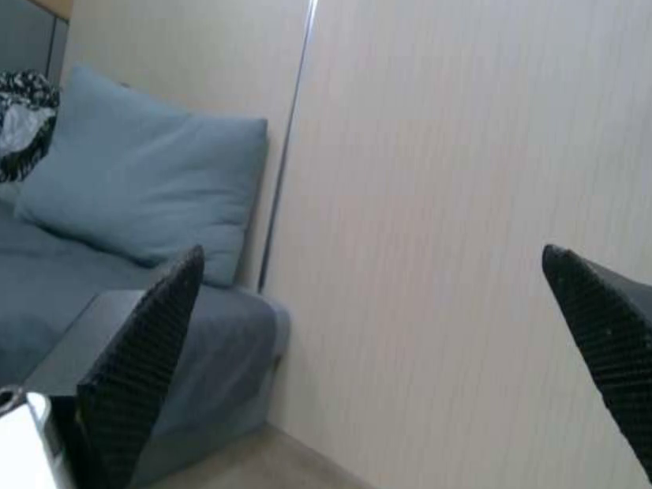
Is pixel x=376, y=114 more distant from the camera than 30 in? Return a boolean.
true
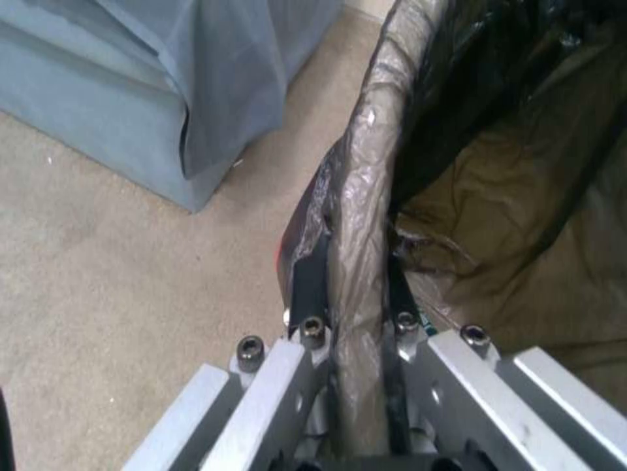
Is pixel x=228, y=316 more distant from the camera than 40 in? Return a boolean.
false
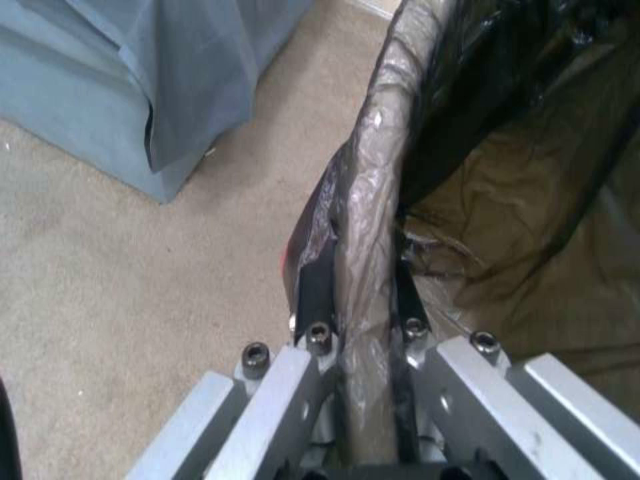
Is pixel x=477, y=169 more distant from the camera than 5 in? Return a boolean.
true
